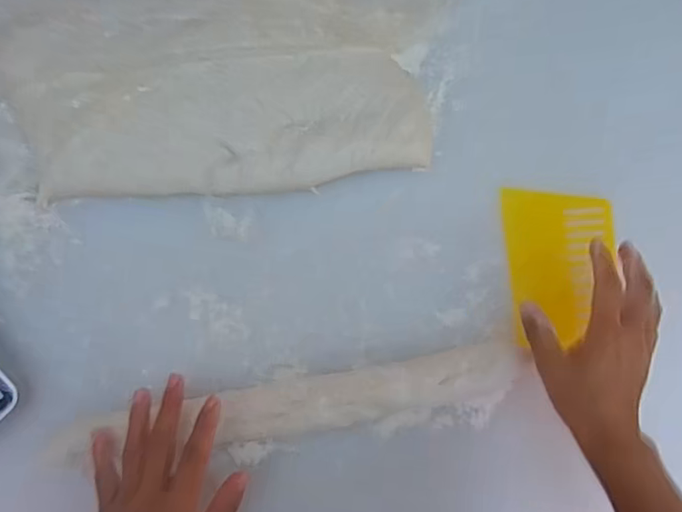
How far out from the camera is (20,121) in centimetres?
41.2

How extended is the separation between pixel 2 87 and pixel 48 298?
0.164 m

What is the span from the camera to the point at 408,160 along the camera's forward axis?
45.4 cm

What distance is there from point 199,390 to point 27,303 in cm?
15.5

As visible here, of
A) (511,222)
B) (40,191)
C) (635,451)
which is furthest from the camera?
(511,222)

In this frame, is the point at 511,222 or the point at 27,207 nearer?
the point at 27,207

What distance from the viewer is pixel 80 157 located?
1.349 feet

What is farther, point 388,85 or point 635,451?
point 388,85

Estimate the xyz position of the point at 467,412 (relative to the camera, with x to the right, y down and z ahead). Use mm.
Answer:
(109, 135, 443)

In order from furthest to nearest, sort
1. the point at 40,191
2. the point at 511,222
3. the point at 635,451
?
the point at 511,222, the point at 40,191, the point at 635,451

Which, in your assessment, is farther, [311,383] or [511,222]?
[511,222]

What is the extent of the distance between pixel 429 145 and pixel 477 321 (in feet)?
0.520

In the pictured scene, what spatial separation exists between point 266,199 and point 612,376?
29.7 cm

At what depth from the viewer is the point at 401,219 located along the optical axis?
0.455m

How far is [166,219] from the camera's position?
1.433 ft

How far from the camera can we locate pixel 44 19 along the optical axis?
16.19 inches

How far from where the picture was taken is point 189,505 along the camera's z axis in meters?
0.343

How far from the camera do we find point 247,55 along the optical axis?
0.432 metres

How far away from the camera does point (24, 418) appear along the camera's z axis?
3.411 feet

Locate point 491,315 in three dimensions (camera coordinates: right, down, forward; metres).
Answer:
(0.132, 0.053, 0.459)

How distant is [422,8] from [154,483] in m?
0.434

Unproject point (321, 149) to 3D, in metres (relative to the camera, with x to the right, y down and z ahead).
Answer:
(-0.016, -0.086, 0.439)

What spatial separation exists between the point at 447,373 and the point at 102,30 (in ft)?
1.251
